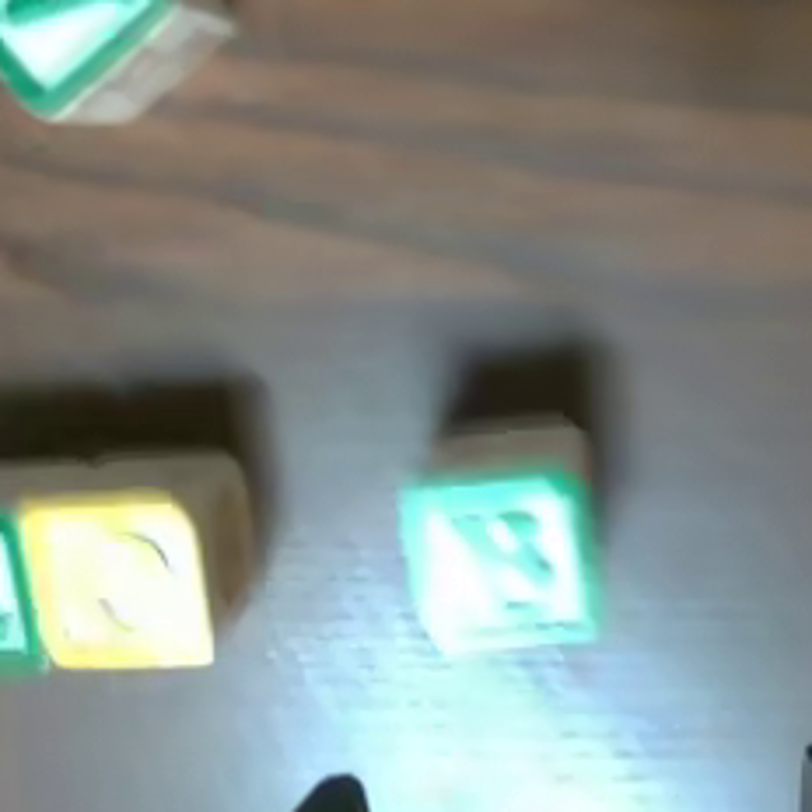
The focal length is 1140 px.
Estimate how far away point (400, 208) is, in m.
0.206
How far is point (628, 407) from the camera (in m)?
0.213
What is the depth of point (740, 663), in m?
0.225
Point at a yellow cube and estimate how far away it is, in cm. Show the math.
Pixel: (117, 554)
Edge pixels: (31, 589), (206, 575)
Span in the image = √((206 - 31)² + (589 - 575)²) = 176 px
True span ≈ 3.2 cm
Depth = focal length × true span / span in the image = 1140 × 3.2 / 176 = 20.7 cm
